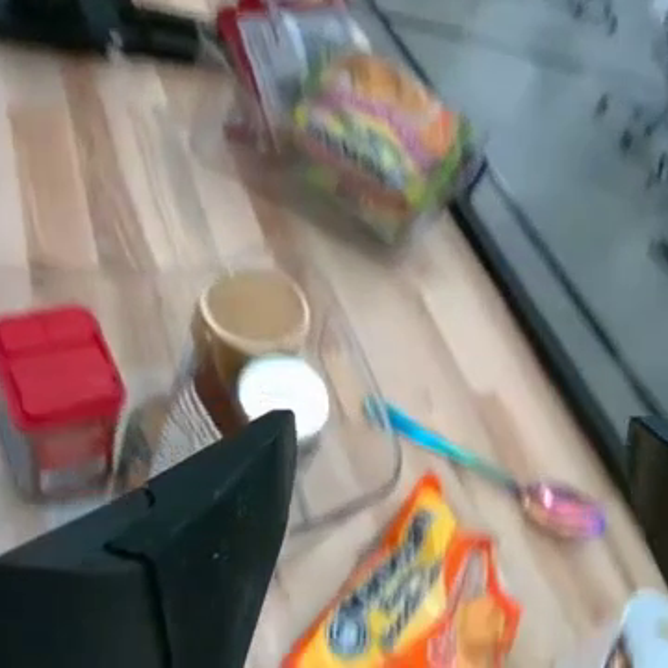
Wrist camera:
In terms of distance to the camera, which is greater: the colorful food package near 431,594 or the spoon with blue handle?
the spoon with blue handle
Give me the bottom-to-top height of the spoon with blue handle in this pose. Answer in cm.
2.3 centimetres
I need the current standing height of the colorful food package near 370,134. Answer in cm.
12.4 centimetres
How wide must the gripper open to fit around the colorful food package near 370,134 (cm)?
15.7 centimetres
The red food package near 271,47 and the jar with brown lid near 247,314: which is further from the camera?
the red food package
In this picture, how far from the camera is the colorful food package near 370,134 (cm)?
49.9 centimetres
